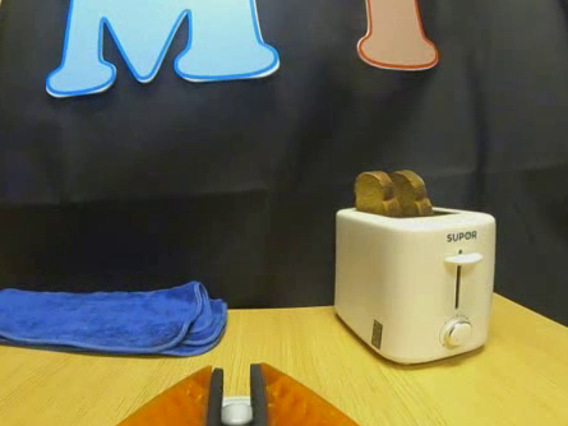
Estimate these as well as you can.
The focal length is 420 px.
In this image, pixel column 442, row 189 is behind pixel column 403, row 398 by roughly 316 millimeters.
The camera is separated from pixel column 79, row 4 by 531 millimeters.
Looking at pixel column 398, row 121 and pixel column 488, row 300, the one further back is pixel column 398, row 121.
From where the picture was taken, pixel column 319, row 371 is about 402 millimeters away.
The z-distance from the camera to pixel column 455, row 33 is 631 millimeters.
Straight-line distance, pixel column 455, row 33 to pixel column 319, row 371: 660 millimeters.
